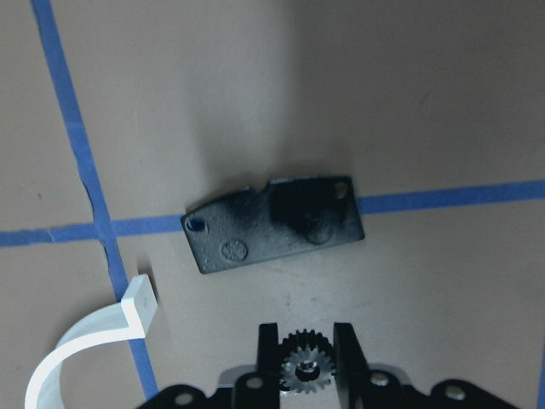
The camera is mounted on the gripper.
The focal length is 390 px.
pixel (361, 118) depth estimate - 19.1 centimetres
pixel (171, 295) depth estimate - 23.0 centimetres
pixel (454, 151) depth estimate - 19.4 centimetres
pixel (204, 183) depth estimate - 20.6 centimetres
